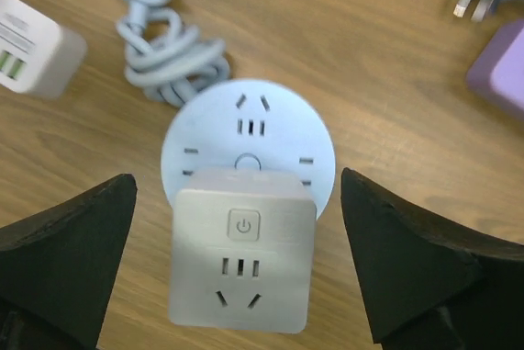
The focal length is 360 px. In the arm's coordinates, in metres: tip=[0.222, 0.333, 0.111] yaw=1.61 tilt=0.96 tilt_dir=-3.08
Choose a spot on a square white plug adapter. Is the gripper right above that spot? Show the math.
Square white plug adapter: at (10, 41)
Spot straight below the gripper: (236, 180)
Offset right in the image: about -0.136 m
Offset up in the image: about 0.080 m
Image right, in the arm's axes = (cos(yaw), sin(yaw)) = (cos(1.61), sin(1.61)) = (-0.039, 0.999)
Image up, in the arm's axes = (-sin(yaw), cos(yaw)) = (-0.999, -0.039)
Move = offset right * image right + offset up * image up = -0.136 * (-0.039, 0.999) + 0.080 * (-0.999, -0.039) = (-0.075, -0.139) m
Target = tip + move = (0.222, 0.333) + (-0.075, -0.139) = (0.147, 0.194) m
Distance to move = sqrt((-0.075)^2 + (-0.139)^2) = 0.158 m
Lined up (within 0.02 m)? 0.158 >= 0.02, so no
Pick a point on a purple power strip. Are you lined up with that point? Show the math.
Purple power strip: at (506, 73)
Spot straight below the gripper: (236, 180)
Offset right in the image: about 0.151 m
Offset up in the image: about 0.056 m
Image right, in the arm's axes = (cos(yaw), sin(yaw)) = (cos(1.61), sin(1.61)) = (-0.039, 0.999)
Image up, in the arm's axes = (-sin(yaw), cos(yaw)) = (-0.999, -0.039)
Move = offset right * image right + offset up * image up = 0.151 * (-0.039, 0.999) + 0.056 * (-0.999, -0.039) = (-0.062, 0.149) m
Target = tip + move = (0.222, 0.333) + (-0.062, 0.149) = (0.160, 0.482) m
Distance to move = sqrt((-0.062)^2 + 0.149^2) = 0.161 m
Lined up (within 0.02 m)? 0.161 >= 0.02, so no
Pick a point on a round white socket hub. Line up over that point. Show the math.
Round white socket hub: at (250, 124)
Spot straight below the gripper: (236, 180)
Offset right in the image: about 0.005 m
Offset up in the image: about 0.030 m
Image right, in the arm's axes = (cos(yaw), sin(yaw)) = (cos(1.61), sin(1.61)) = (-0.039, 0.999)
Image up, in the arm's axes = (-sin(yaw), cos(yaw)) = (-0.999, -0.039)
Move = offset right * image right + offset up * image up = 0.005 * (-0.039, 0.999) + 0.030 * (-0.999, -0.039) = (-0.030, 0.004) m
Target = tip + move = (0.222, 0.333) + (-0.030, 0.004) = (0.192, 0.337) m
Distance to move = sqrt((-0.030)^2 + 0.004^2) = 0.030 m
Lined up already (within 0.02 m)? 0.030 >= 0.02, so no
